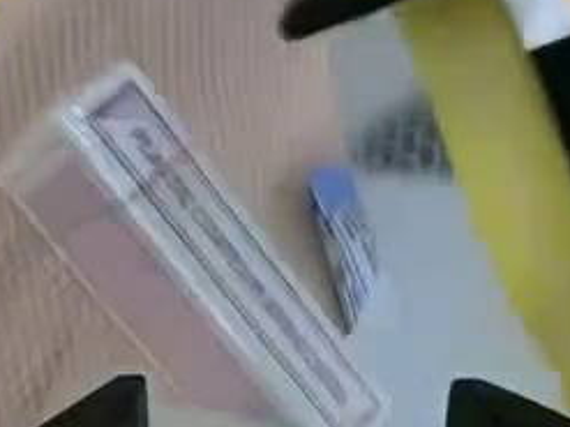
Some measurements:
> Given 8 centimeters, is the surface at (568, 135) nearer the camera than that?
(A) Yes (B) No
B
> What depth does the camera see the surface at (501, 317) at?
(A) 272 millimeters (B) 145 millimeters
A
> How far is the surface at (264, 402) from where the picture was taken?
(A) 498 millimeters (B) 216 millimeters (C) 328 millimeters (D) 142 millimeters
B
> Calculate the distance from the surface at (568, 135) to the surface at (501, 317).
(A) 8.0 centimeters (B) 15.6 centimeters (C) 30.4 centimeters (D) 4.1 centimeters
B
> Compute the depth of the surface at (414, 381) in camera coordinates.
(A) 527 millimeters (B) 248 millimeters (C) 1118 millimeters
B
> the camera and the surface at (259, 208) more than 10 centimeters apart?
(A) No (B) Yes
B
